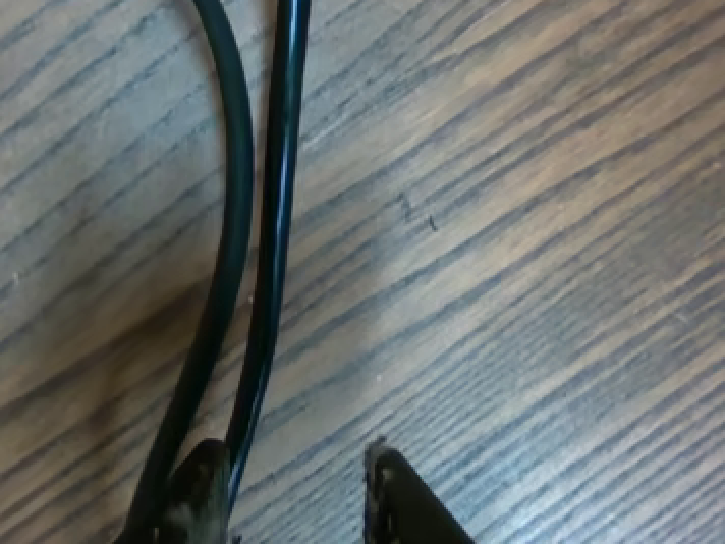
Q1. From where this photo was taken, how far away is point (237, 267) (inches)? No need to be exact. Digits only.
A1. 5

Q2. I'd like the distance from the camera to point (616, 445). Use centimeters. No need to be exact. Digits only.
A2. 15

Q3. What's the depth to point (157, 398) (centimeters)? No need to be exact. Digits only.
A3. 13

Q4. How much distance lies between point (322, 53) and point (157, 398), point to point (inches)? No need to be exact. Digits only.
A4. 3

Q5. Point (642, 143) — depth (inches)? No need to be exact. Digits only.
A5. 6

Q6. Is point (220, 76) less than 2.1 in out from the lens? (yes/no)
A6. no

